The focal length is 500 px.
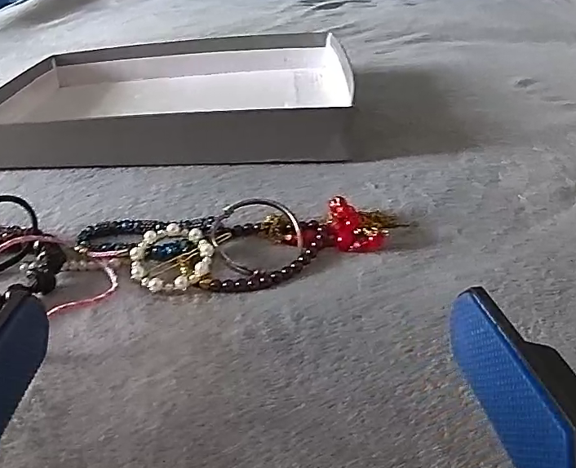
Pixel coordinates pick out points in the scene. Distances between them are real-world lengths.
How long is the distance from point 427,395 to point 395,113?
25.8 cm

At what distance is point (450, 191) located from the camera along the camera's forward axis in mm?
282

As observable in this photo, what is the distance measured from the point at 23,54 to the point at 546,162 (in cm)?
65.5

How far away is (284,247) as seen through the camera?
0.25m

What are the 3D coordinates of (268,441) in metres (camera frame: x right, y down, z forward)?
(-0.005, 0.069, 0.157)

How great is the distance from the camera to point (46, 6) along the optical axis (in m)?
0.80

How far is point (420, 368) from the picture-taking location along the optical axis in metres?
0.18

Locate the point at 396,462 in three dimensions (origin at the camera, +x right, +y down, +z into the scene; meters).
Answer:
(0.036, 0.075, 0.148)

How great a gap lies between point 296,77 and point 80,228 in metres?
0.26

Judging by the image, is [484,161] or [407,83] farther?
[407,83]

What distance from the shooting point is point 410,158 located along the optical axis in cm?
31.6

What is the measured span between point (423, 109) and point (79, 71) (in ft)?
1.11

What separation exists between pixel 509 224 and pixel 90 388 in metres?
0.21

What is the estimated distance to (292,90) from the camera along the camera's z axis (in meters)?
0.42

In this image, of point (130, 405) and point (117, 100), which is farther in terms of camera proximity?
point (117, 100)

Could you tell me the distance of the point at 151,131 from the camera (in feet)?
0.99

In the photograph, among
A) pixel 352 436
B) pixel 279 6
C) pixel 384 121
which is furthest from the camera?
pixel 279 6

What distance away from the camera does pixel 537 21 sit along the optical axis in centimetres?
65.0

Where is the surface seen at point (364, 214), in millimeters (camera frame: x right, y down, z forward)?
(40, -9, 260)

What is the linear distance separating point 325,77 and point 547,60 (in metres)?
0.27

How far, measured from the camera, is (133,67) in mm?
460

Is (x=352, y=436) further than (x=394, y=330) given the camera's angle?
No

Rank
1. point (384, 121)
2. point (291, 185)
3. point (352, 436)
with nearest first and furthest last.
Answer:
1. point (352, 436)
2. point (291, 185)
3. point (384, 121)
